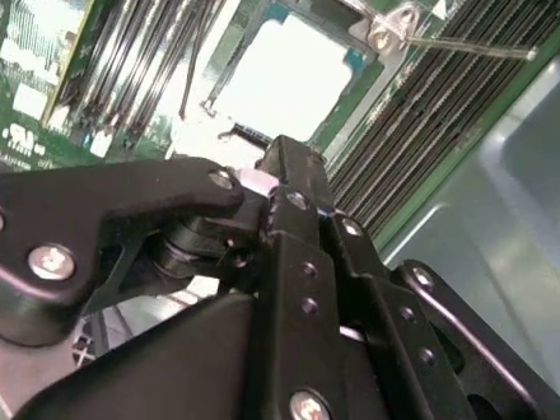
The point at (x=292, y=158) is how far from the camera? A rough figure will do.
15cm

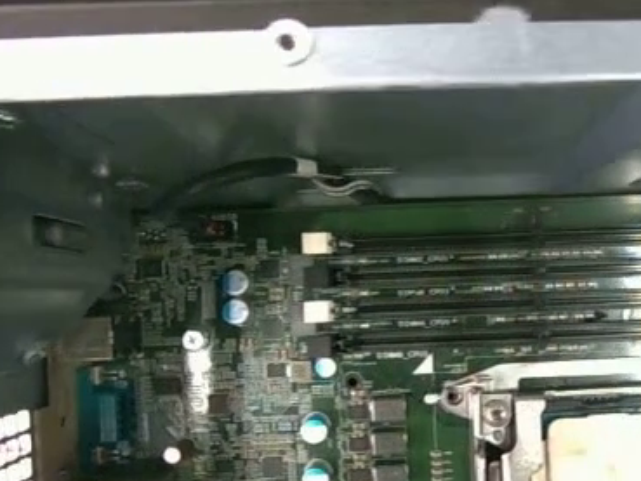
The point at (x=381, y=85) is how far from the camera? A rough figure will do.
7cm

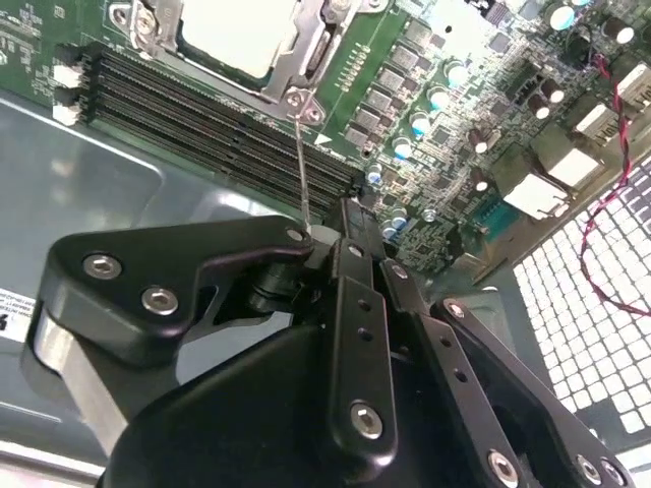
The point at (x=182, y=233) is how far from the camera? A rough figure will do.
9cm

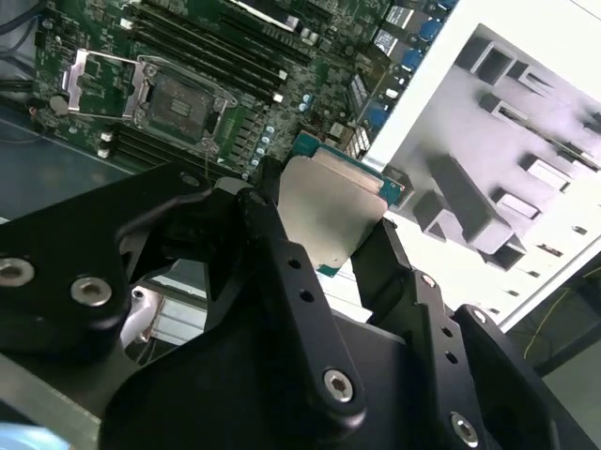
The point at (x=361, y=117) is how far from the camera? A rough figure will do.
27cm

